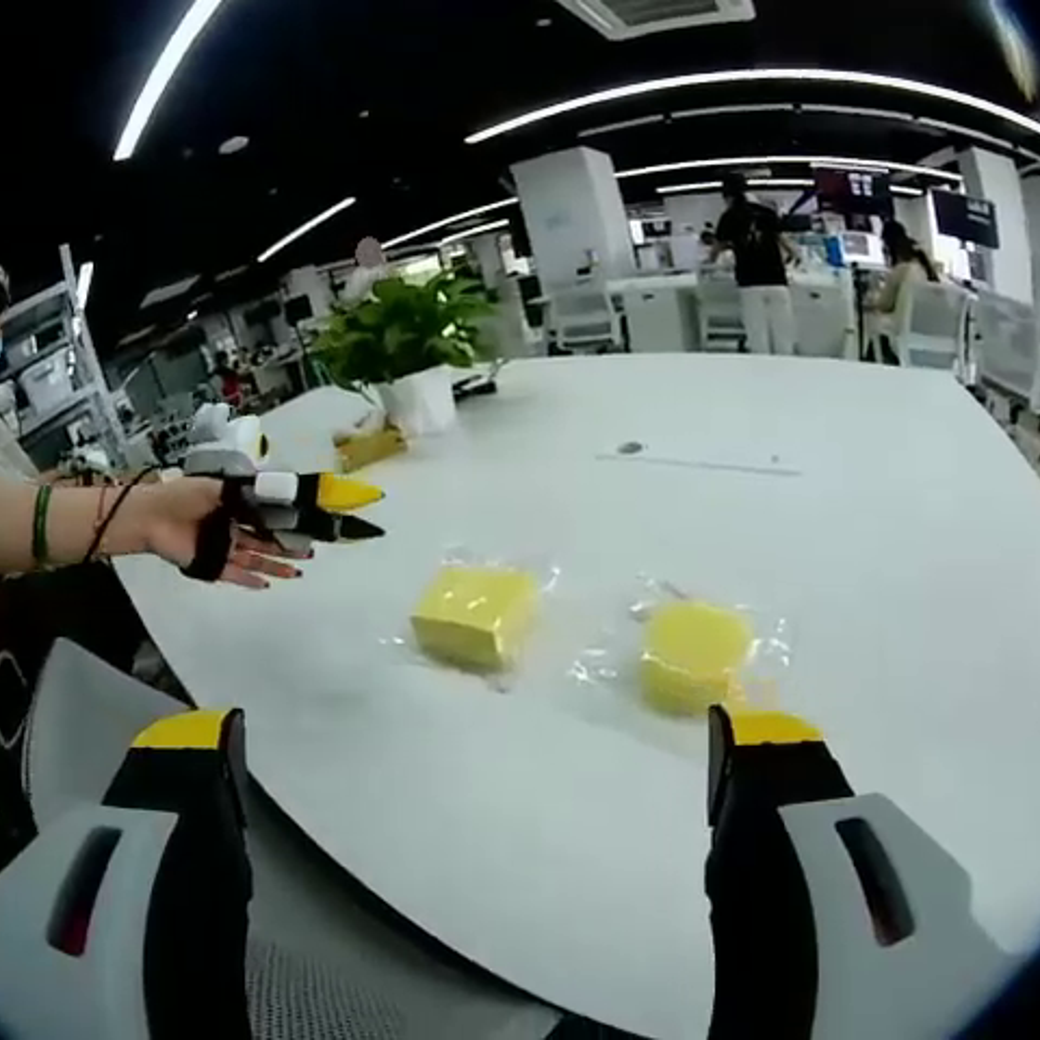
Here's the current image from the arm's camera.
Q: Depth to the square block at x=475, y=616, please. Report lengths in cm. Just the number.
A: 35.4
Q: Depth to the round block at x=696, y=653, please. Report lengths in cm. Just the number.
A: 26.5
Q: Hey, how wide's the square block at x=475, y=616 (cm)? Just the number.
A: 9.4
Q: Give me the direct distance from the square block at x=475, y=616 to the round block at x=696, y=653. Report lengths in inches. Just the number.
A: 6.7
